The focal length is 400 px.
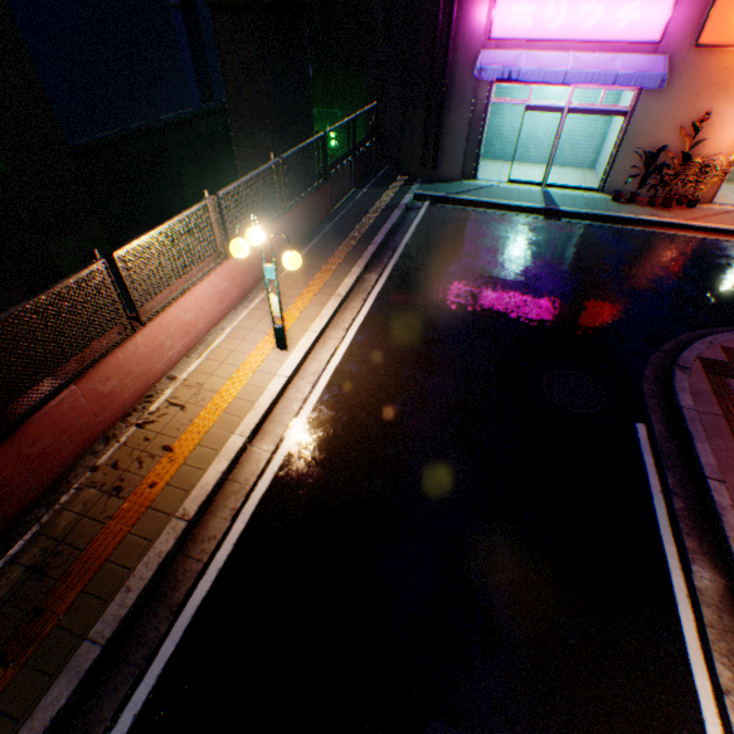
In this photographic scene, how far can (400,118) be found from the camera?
15229 millimetres

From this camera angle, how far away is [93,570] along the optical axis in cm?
441

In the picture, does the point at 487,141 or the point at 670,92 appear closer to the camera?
the point at 670,92

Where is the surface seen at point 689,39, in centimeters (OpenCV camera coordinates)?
(874, -888, 1125)

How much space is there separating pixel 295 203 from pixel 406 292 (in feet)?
11.6

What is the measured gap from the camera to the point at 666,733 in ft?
12.1

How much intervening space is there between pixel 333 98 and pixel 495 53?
32.3 metres

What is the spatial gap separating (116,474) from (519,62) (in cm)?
1477

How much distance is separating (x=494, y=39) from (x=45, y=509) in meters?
15.7

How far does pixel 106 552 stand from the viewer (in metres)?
4.58

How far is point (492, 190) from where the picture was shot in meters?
14.3

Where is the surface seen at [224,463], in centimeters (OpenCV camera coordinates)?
(-198, 135, 553)

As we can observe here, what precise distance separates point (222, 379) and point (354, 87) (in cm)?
4110

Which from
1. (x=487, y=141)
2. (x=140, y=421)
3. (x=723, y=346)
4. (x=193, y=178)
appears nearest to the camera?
(x=140, y=421)

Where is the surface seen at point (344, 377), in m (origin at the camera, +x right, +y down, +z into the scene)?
(-0.41, 0.18, 7.22)

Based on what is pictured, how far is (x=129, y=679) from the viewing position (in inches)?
152

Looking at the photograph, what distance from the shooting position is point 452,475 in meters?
5.72

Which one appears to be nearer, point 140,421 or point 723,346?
point 140,421

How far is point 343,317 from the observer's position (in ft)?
28.2

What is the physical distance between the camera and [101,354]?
546 centimetres

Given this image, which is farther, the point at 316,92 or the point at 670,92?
the point at 316,92

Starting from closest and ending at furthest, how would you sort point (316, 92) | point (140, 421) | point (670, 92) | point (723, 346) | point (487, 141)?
point (140, 421) < point (723, 346) < point (670, 92) < point (487, 141) < point (316, 92)

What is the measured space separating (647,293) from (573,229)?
146 inches
